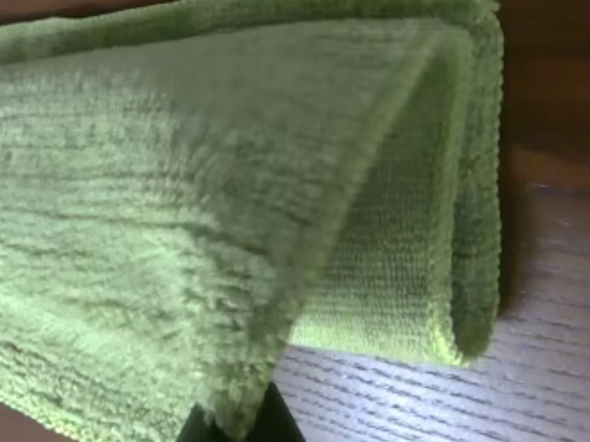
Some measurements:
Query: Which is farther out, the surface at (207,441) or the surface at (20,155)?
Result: Between the surface at (207,441) and the surface at (20,155), the one lying at greater depth is the surface at (20,155).
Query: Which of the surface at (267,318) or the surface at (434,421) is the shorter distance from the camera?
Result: From the camera's viewpoint, the closer of the surface at (267,318) and the surface at (434,421) is the surface at (267,318).
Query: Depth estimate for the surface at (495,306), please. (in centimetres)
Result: The surface at (495,306) lies at roughly 13.5cm from the camera.
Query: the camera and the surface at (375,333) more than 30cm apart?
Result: No
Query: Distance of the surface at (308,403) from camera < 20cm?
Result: Yes
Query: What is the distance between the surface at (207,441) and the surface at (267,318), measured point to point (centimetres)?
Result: In the real scene, the surface at (207,441) and the surface at (267,318) are separated by 2.3cm, point to point.
